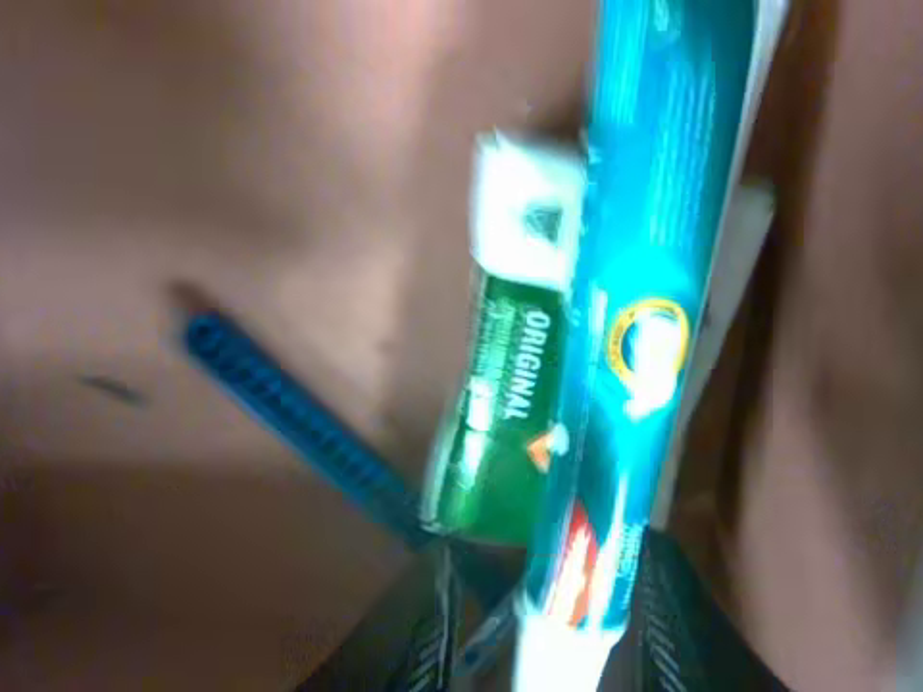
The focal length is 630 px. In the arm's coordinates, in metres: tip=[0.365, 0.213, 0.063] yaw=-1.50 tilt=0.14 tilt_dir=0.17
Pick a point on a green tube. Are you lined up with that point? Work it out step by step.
Green tube: pixel (508, 404)
Spot straight below the gripper: (524, 454)
Offset right in the picture ≈ -0.003 m
Offset up in the picture ≈ 0.011 m
Picture right, in the arm's axes = (cos(yaw), sin(yaw)) = (cos(-1.50), sin(-1.50)) = (0.071, -0.997)
Picture up, in the arm's axes = (-sin(yaw), cos(yaw)) = (0.997, 0.071)
Move = offset right × picture right + offset up × picture up = -0.003 × (0.071, -0.997) + 0.011 × (0.997, 0.071) = (0.011, 0.004) m
New position = tip + move = (0.365, 0.213) + (0.011, 0.004) = (0.376, 0.217) m
Distance to move = √(0.011² + 0.004²) = 0.012 m
Lined up (within 0.02 m)? 0.012 < 0.02, so yes
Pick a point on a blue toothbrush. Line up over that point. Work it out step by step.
Blue toothbrush: pixel (297, 416)
Spot straight below the gripper: (524, 454)
Offset right in the picture ≈ -0.058 m
Offset up in the picture ≈ -0.002 m
Picture right, in the arm's axes = (cos(yaw), sin(yaw)) = (cos(-1.50), sin(-1.50)) = (0.071, -0.997)
Picture up, in the arm's axes = (-sin(yaw), cos(yaw)) = (0.997, 0.071)
Move = offset right × picture right + offset up × picture up = -0.058 × (0.071, -0.997) + (-0.002) × (0.997, 0.071) = (-0.006, 0.058) m
New position = tip + move = (0.365, 0.213) + (-0.006, 0.058) = (0.359, 0.271) m
Distance to move = √((-0.006)² + 0.058²) = 0.058 m
Lined up already (within 0.02 m)? 0.058 ≥ 0.02, so no
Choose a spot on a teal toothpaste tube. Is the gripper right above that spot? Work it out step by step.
Teal toothpaste tube: pixel (633, 287)
Spot straight below the gripper: (524, 454)
Offset right in the picture ≈ 0.017 m
Offset up in the picture ≈ 0.041 m
Picture right, in the arm's axes = (cos(yaw), sin(yaw)) = (cos(-1.50), sin(-1.50)) = (0.071, -0.997)
Picture up, in the arm's axes = (-sin(yaw), cos(yaw)) = (0.997, 0.071)
Move = offset right × picture right + offset up × picture up = 0.017 × (0.071, -0.997) + 0.041 × (0.997, 0.071) = (0.042, -0.014) m
New position = tip + move = (0.365, 0.213) + (0.042, -0.014) = (0.407, 0.199) m
Distance to move = √(0.042² + (-0.014)²) = 0.044 m
Lined up (within 0.02 m)? 0.044 ≥ 0.02, so no
